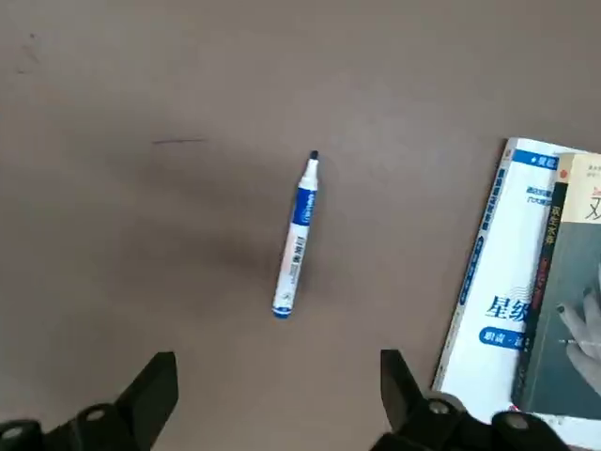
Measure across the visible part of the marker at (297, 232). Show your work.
Real size ≈ 13.6 cm
Edges: (280, 318), (315, 150)
Size in pixels = √((315 - 280)² + (318 - 150)²) = 172 px
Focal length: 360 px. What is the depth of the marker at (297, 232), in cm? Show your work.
Depth = focal length × real size / size in pixels = 360 × 13.6 / 172 = 28.5 cm
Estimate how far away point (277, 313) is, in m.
0.296
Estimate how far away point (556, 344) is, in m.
0.281
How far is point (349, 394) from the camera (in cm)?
32.0
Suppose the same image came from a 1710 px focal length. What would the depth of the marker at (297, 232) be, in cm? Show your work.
Depth = focal length × real size / size in pixels = 1710 × 13.6 / 172 = 135.2 cm
